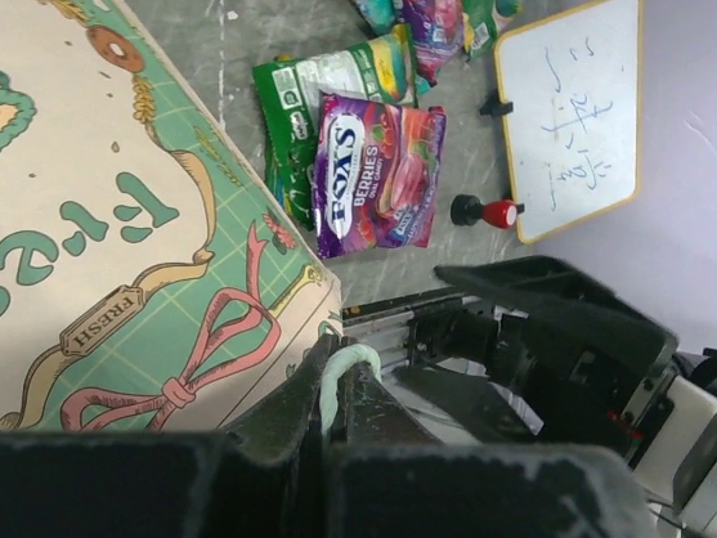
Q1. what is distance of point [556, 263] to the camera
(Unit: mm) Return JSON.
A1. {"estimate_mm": 287}

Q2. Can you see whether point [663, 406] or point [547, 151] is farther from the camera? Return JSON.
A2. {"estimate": "point [547, 151]"}

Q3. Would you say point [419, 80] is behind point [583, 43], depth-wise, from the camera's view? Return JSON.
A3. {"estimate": false}

